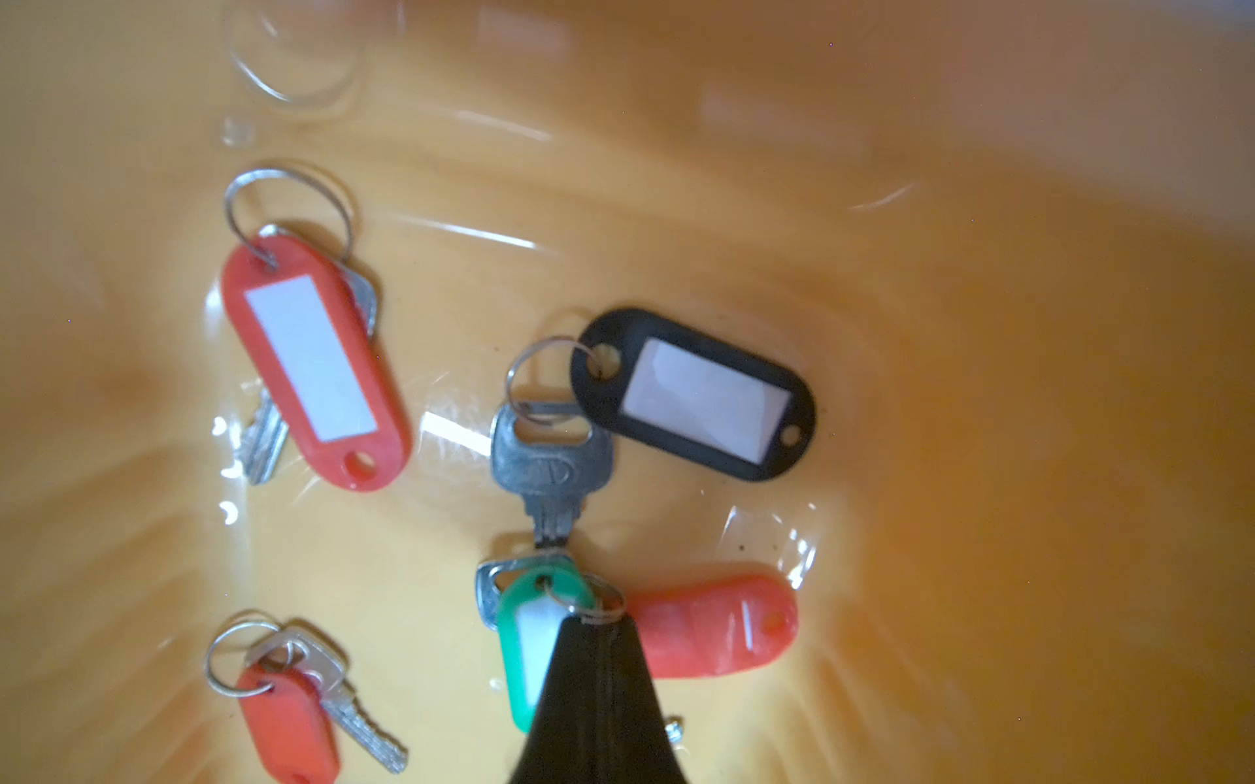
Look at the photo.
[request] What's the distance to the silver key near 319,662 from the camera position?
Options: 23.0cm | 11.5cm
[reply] 11.5cm
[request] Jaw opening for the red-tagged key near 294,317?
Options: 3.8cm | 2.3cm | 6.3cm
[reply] 2.3cm
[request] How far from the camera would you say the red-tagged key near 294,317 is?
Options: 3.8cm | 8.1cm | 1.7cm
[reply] 8.1cm
